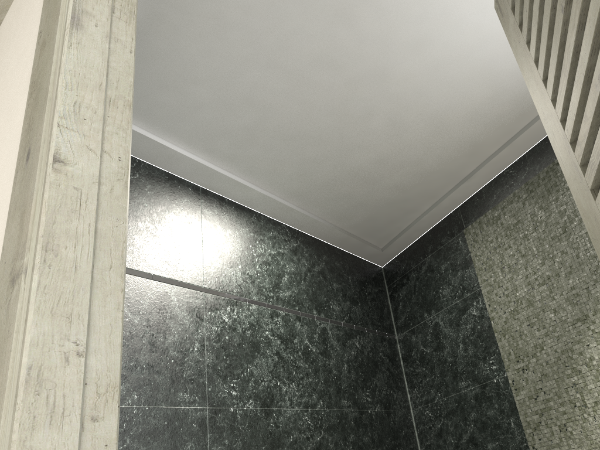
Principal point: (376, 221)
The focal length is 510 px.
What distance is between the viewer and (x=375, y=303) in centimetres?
400

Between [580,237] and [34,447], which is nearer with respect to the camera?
[34,447]

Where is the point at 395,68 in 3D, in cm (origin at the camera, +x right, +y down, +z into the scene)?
(9, -70, 234)

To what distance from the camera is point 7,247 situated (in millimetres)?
914

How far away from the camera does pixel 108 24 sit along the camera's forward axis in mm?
1138

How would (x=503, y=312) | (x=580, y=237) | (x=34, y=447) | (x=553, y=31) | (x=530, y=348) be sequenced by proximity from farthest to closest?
(x=503, y=312) → (x=530, y=348) → (x=580, y=237) → (x=553, y=31) → (x=34, y=447)

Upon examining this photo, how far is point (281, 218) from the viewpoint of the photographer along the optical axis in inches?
130

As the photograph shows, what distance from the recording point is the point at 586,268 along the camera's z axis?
106 inches

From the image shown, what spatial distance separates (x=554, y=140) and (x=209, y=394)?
186cm

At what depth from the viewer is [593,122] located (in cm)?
103

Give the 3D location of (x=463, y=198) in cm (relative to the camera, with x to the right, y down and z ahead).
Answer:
(59, -16, 351)

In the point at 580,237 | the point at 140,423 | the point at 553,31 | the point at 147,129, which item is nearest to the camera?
the point at 553,31

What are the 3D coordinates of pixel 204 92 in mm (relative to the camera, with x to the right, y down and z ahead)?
(-756, -564, 2251)

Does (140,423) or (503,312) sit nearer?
(140,423)

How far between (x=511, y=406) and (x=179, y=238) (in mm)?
2101

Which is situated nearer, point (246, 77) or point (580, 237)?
point (246, 77)

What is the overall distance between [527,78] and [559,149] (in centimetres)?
26

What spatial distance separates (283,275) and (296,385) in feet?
2.18

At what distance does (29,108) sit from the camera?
107cm

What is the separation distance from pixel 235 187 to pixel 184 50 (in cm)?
99

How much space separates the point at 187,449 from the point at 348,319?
159cm

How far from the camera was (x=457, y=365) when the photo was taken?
3449 millimetres

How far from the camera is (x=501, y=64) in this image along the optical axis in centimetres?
244
